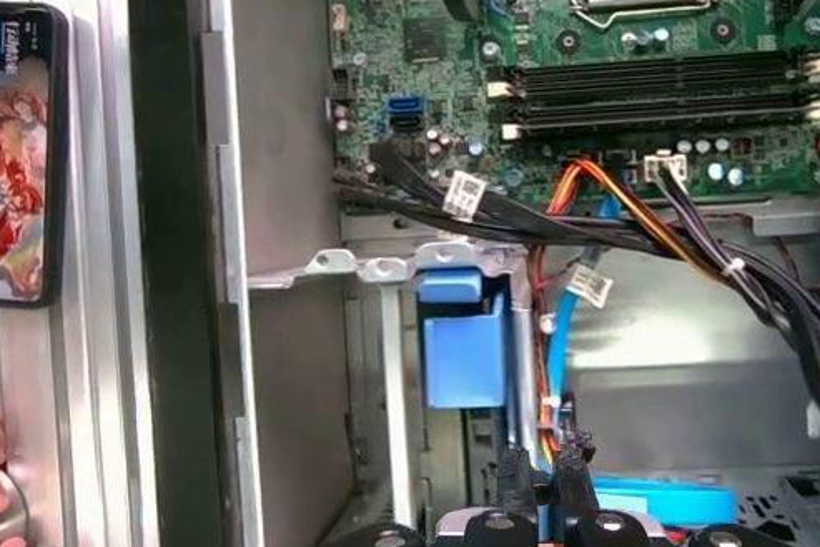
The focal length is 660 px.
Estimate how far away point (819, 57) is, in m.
0.300
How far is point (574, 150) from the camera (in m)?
0.323
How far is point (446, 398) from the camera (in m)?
0.189
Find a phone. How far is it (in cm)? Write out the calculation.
Position in the image: (12, 153)
Opposite edges: (19, 4), (19, 305)
Apparent span = 305 - 4 = 301 px
True span ~ 16.4 cm
Depth = focal length * true span / apparent span = 660 * 16.4 / 301 = 36.0 cm
